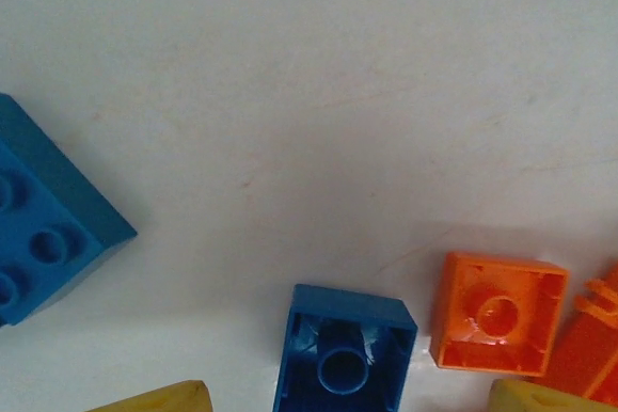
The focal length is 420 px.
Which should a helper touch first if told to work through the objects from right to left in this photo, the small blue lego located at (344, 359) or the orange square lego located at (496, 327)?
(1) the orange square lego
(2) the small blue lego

(1)

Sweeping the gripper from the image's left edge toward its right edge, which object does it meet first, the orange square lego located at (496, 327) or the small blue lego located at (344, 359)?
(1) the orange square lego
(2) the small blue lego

(2)

